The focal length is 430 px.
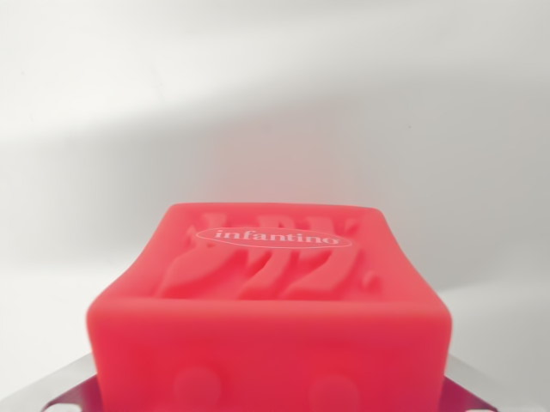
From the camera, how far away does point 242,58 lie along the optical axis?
13.0cm

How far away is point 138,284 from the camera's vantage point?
0.07m

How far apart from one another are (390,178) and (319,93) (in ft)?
0.12

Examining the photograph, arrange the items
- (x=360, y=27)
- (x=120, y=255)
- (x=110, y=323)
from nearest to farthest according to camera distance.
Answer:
(x=110, y=323), (x=360, y=27), (x=120, y=255)

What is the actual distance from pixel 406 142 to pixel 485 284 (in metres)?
0.06

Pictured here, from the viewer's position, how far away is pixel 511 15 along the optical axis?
126 millimetres

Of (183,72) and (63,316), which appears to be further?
(63,316)

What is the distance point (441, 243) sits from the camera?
146 millimetres

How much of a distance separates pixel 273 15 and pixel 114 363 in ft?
0.33

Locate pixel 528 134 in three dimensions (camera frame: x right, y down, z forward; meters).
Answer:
(0.076, -0.023, 0.136)

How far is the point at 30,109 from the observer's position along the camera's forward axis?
0.443 ft

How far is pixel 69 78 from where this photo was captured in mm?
132

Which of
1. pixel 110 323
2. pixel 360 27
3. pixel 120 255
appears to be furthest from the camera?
pixel 120 255

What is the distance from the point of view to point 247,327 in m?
0.07

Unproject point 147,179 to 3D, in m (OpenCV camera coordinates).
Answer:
(-0.044, -0.009, 0.141)

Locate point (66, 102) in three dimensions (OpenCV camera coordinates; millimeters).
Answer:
(-66, -32, 134)

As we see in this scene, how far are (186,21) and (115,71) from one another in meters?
0.03

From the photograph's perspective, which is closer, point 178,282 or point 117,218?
point 178,282

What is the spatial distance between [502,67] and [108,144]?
12.2cm

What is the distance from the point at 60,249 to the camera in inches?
5.84

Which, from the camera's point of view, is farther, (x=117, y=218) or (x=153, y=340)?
(x=117, y=218)

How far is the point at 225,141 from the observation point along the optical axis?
0.451 ft

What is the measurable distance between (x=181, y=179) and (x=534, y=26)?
0.12 m
